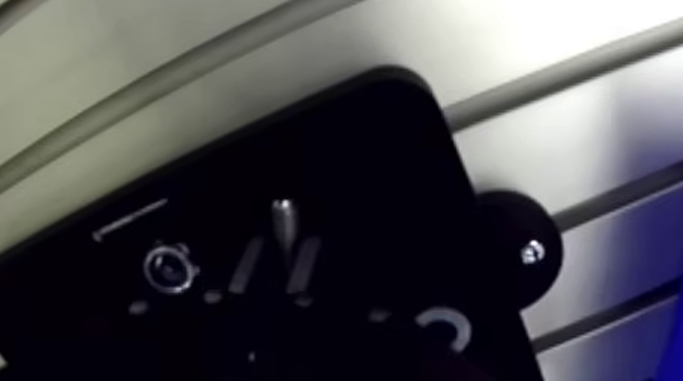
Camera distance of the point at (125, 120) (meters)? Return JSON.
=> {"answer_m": 0.184}
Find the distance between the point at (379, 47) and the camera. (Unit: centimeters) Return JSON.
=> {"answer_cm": 17.1}
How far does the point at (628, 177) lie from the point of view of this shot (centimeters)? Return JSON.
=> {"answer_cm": 18.2}
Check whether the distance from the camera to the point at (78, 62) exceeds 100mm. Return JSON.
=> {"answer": true}
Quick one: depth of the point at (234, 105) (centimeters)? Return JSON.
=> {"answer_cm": 18.0}
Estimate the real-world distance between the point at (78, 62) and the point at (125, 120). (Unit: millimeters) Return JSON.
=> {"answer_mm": 26}
